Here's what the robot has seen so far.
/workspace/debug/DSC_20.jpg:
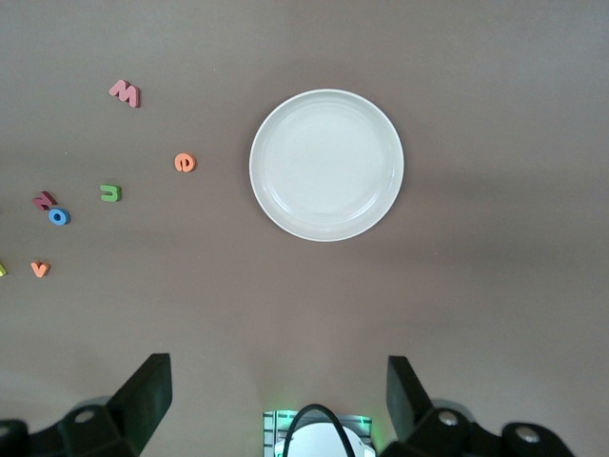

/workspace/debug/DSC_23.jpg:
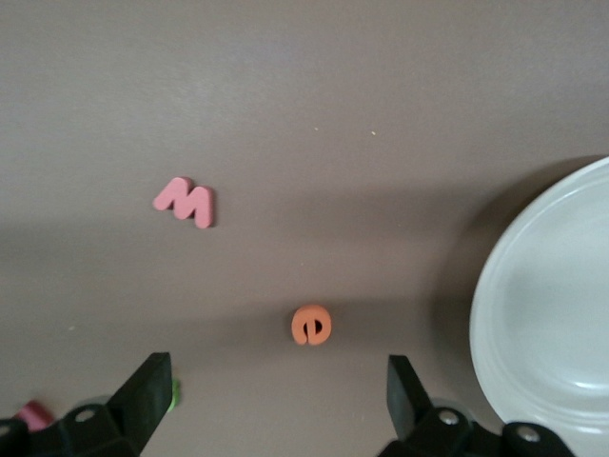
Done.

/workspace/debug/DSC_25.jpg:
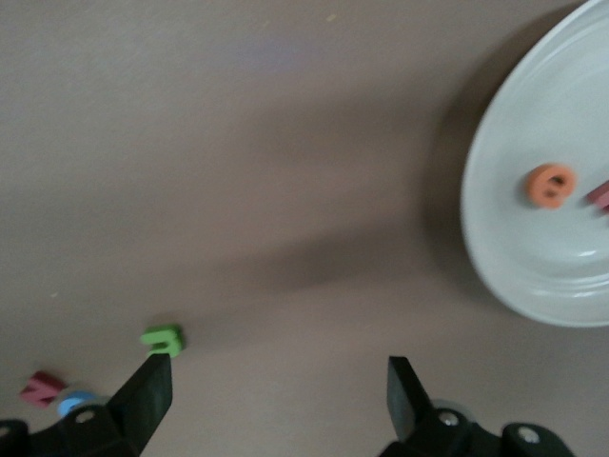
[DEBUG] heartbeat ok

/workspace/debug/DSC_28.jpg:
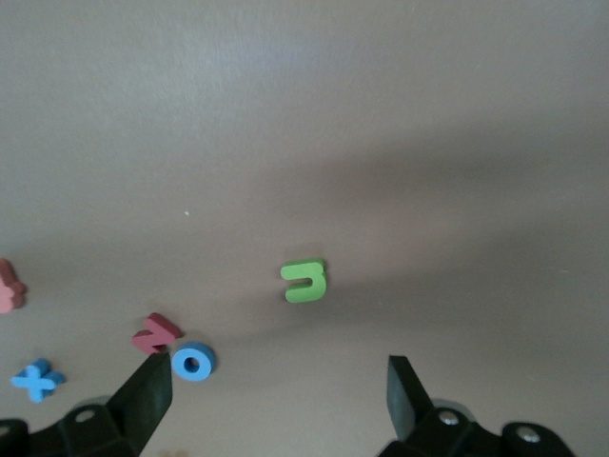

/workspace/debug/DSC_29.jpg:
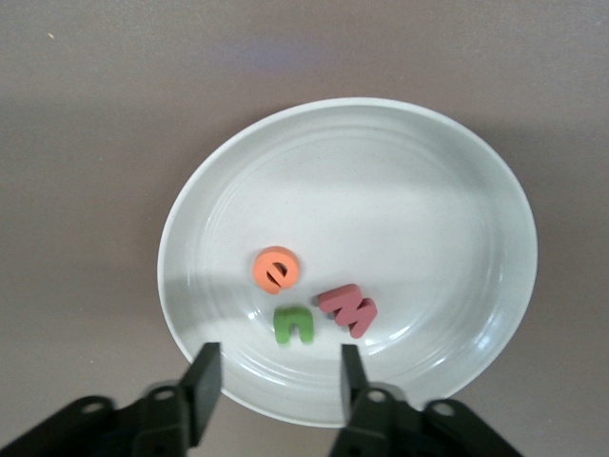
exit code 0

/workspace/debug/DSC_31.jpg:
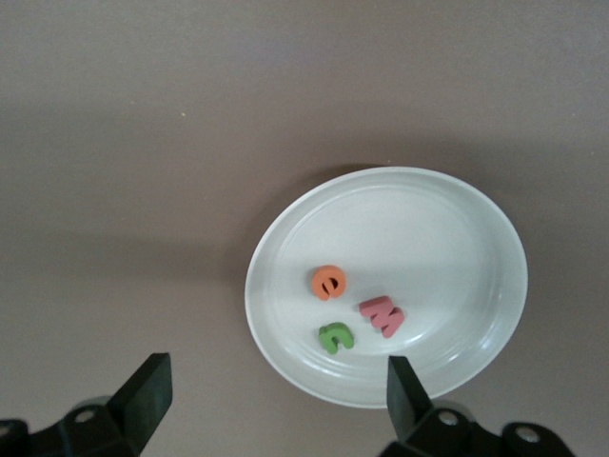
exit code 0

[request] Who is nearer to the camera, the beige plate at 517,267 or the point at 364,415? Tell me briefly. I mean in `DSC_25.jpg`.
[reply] The beige plate at 517,267, I think.
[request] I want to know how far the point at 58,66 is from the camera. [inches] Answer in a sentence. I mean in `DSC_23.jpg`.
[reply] I'd say 8.6 in.
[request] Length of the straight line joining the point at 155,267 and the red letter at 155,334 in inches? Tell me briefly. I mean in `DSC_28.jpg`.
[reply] ~1.7 in
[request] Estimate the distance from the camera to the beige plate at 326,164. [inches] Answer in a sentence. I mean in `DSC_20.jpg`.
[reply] The beige plate at 326,164 sits about 19.4 in away.
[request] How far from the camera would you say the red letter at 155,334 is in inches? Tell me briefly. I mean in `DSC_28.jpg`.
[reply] Roughly 8.9 in.
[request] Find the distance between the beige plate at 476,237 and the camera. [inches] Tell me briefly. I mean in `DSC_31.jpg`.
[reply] 10.1 in or so.
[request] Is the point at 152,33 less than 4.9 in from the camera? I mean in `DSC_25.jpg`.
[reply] no
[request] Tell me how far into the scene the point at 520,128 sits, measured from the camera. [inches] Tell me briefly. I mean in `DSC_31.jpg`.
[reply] Depth: 9.4 in.
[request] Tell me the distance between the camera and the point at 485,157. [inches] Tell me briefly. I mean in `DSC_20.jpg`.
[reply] 19.1 in or so.
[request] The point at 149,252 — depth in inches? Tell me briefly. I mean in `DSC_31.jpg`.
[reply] Depth: 11.0 in.
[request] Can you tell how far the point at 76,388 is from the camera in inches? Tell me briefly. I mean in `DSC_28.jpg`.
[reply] Approximately 10.0 in.
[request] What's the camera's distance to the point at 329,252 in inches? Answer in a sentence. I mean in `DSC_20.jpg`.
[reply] I'd estimate 21.4 in.
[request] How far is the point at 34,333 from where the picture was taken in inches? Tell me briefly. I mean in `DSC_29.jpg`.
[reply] Around 9.2 in.
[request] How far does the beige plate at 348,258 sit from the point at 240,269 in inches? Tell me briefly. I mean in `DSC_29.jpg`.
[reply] About 2.5 in, straight-line.
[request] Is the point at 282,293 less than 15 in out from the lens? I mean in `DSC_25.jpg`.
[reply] yes
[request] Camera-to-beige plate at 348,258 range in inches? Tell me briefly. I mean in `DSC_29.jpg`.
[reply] Roughly 8.3 in.
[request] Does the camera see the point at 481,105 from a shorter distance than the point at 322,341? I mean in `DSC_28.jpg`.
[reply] yes
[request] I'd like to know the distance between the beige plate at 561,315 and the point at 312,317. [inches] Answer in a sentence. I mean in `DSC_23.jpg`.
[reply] It comes to 6.2 in.
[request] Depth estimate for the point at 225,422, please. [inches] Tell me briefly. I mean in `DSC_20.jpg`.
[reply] Somewhere near 26.7 in.
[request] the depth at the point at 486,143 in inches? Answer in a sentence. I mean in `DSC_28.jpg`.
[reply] The depth is 7.3 in.
